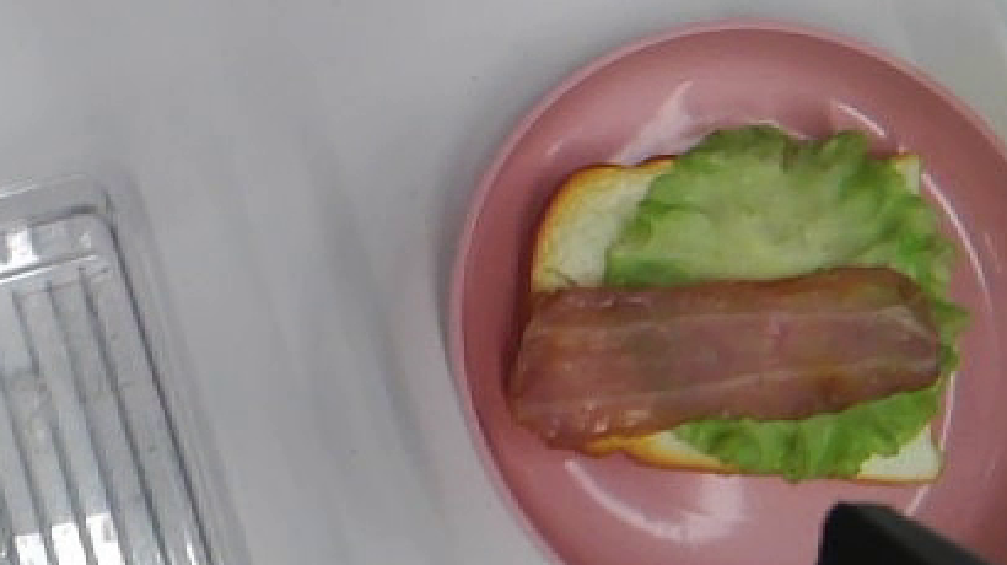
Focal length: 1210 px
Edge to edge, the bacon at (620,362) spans 1.6 inches.
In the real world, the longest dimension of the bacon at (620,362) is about 5.3 inches.
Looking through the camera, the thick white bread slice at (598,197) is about 15.5 inches away.
